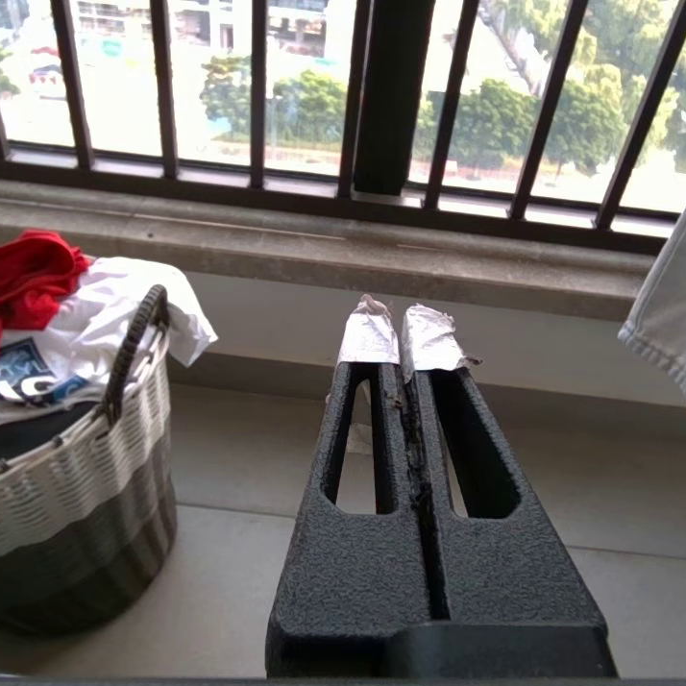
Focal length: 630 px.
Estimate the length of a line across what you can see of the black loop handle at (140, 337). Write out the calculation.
True span ≈ 13.1 cm
Edges: (102, 411), (165, 290)
Span in pixels = √((165 - 102)² + (411 - 290)²) = 136 px
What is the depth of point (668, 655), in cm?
79.2
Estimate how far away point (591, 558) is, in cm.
88.6
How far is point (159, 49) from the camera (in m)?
0.816
